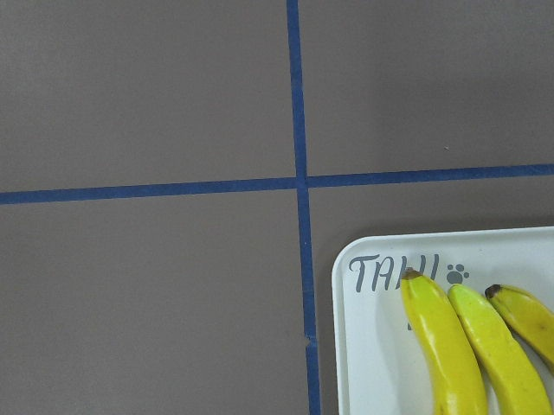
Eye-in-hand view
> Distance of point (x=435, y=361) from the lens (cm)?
approx. 32.0 centimeters
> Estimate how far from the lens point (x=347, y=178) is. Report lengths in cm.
approx. 34.6 centimeters
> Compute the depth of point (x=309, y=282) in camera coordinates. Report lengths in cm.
approx. 34.5 centimeters
